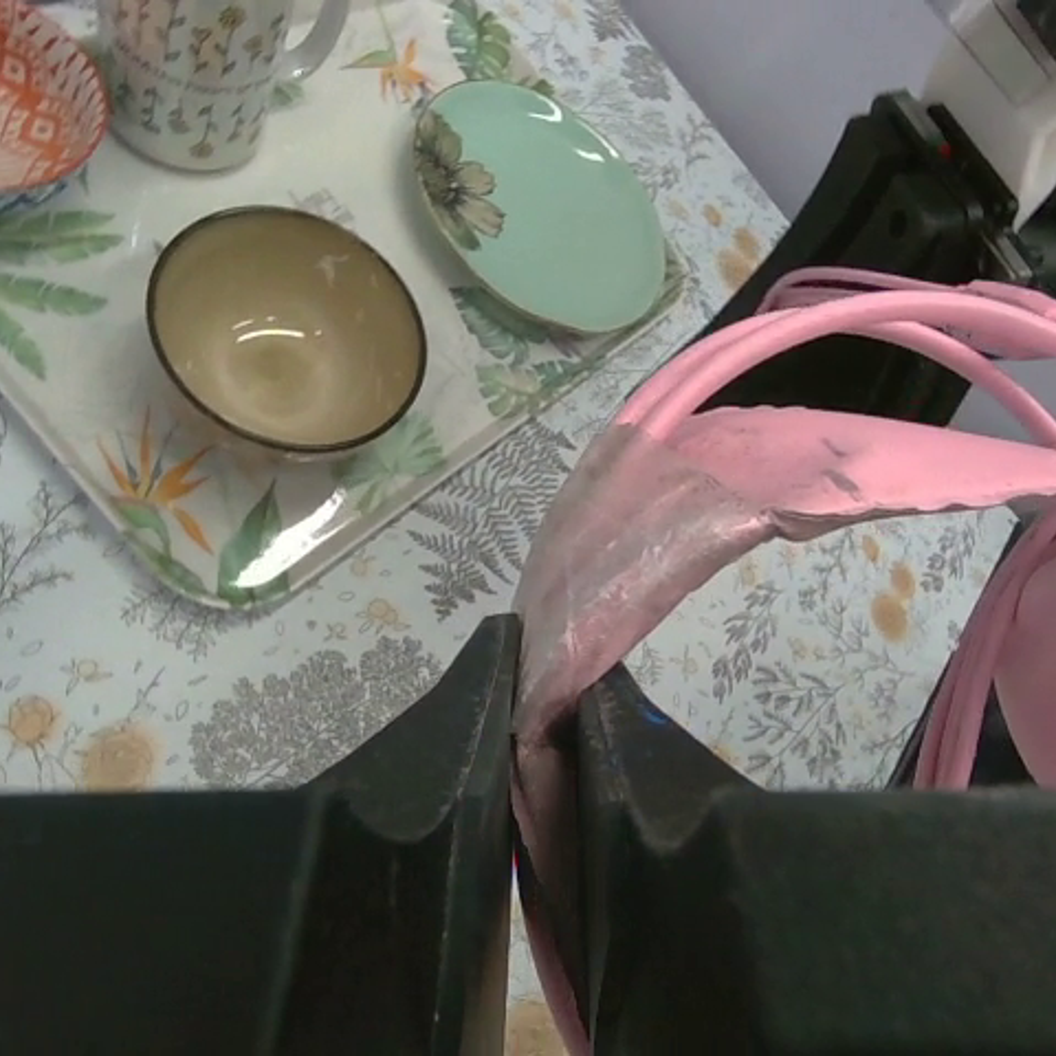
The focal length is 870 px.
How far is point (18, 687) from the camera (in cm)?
36.5
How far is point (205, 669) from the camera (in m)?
0.41
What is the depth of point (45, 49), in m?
0.41
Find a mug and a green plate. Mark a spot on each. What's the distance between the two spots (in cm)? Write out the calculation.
Mug: at (199, 67), depth ~ 41.3 cm
Green plate: at (535, 199), depth ~ 59.8 cm
Offset in the image plane ~ 15.9 cm
Depth offset = 59.8 - 41.3 = 18.5 cm
Straight-line distance = sqrt(offset in the image plane**2 + depth offset**2) = sqrt(15.9**2 + 18.5**2) = 24.4 cm
